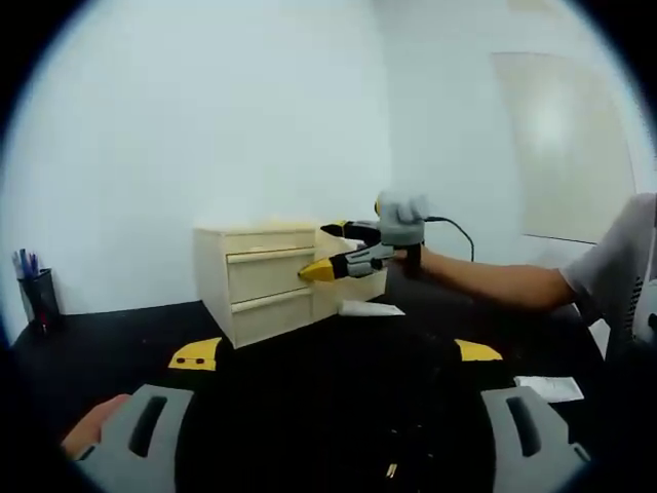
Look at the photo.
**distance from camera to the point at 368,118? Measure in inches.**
Somewhere near 28.4 in.

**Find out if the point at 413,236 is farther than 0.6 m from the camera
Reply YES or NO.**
NO

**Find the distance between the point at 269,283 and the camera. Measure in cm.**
I'd say 26.6 cm.

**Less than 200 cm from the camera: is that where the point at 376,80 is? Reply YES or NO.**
YES

